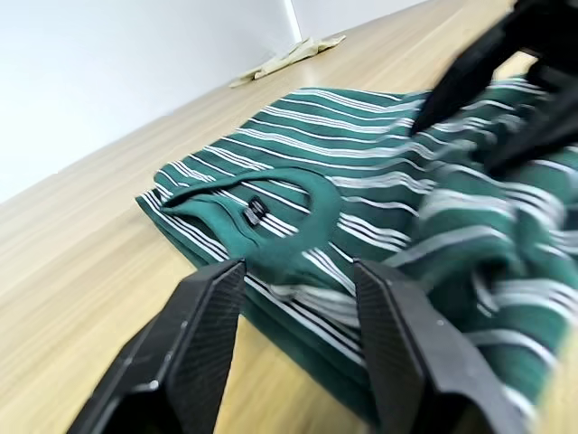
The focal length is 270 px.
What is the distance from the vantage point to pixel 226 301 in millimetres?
83

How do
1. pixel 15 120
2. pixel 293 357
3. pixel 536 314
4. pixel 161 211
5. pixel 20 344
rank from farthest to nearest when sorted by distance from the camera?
pixel 15 120 > pixel 161 211 > pixel 20 344 > pixel 293 357 > pixel 536 314

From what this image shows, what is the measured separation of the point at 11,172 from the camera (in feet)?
1.791

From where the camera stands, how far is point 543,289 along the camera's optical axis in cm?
8.7

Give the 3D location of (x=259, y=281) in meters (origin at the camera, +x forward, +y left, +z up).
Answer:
(0.144, 0.018, -0.025)

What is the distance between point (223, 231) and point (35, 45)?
2.235ft

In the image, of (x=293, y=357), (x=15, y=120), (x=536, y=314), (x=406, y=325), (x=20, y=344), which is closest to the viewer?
(x=406, y=325)

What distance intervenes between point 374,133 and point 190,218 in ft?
0.566

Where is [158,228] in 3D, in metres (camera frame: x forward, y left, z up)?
(0.240, 0.118, 0.005)

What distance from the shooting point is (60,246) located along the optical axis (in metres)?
0.282

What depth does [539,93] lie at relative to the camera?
150 mm

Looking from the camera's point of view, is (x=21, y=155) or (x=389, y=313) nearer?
(x=389, y=313)

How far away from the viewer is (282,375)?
0.114 metres

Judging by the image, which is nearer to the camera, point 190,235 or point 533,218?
point 533,218

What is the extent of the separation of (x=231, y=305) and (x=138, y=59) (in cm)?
82.9

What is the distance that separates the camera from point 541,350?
3.12 inches

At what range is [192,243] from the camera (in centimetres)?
20.0

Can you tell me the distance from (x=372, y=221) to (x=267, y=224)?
71mm

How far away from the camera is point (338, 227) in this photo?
6.07 inches

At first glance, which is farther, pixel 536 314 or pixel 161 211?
pixel 161 211

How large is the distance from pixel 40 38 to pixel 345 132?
68.0 centimetres

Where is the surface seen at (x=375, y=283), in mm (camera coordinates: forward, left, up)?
(79, -24, -14)

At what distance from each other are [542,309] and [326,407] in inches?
3.09
